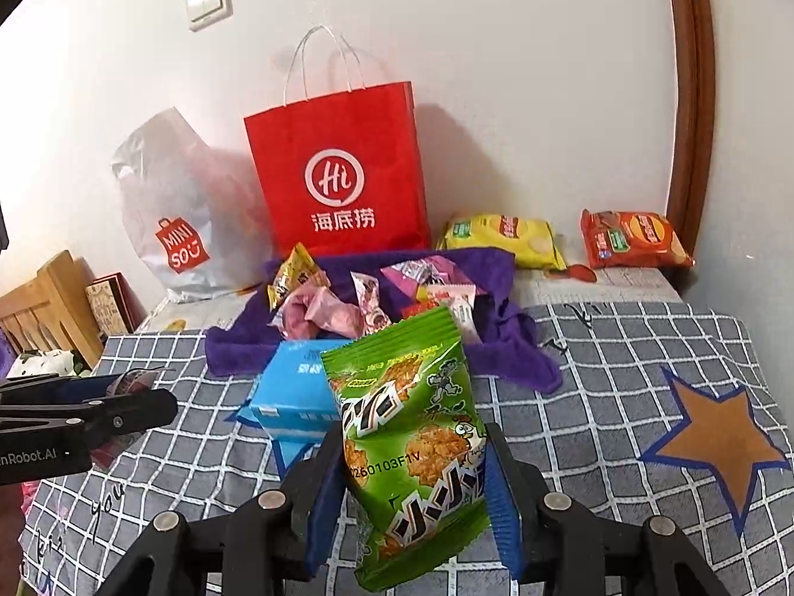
When the orange chip bag @ column 644, row 240 is dragged toward the photo's centre, which side of it trails, left or right?
Answer:
Right
If a camera held a short fixed distance away must tile images to capture a whole object, which of the green snack packet @ column 412, row 426 or the orange chip bag @ column 644, row 240 would need fewer tiles?
Answer:
The green snack packet
To slide the orange chip bag @ column 644, row 240 away from the centre of the photo, which side of it should I push, left or right?
Answer:
Left
If a gripper is opened to exactly fit the orange chip bag @ column 644, row 240 and then used on the green snack packet @ column 412, row 426, would the opening be too wide or too narrow?
Answer:
Too wide
Would a person facing the camera need to reach to their right to get the yellow crisp packet @ column 530, row 240?
Answer:
No
Assuming they are the same real size, which would fill more of this camera's frame, the yellow crisp packet @ column 530, row 240 or the green snack packet @ column 412, row 426?
Answer:
The green snack packet
